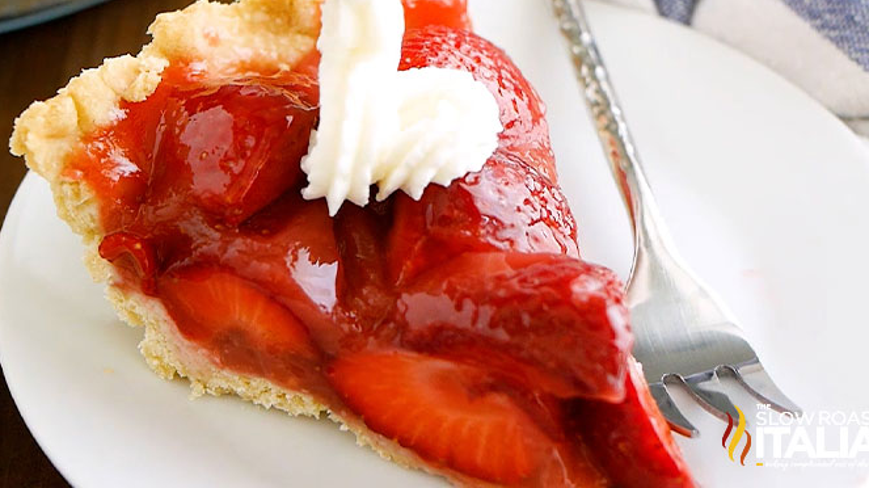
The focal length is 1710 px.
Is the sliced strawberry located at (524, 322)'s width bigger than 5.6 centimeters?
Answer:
no
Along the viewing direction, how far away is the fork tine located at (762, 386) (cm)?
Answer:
The fork tine located at (762, 386) appears at a camera distance of 34.9 centimeters.
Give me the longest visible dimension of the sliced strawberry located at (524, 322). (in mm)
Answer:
The longest side of the sliced strawberry located at (524, 322) is approximately 45 millimeters.
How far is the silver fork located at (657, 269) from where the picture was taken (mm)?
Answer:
The estimated depth of the silver fork located at (657, 269) from the camera is 372 millimeters.
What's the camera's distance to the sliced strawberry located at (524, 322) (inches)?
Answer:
From the lens, the sliced strawberry located at (524, 322) is about 12.8 inches away.
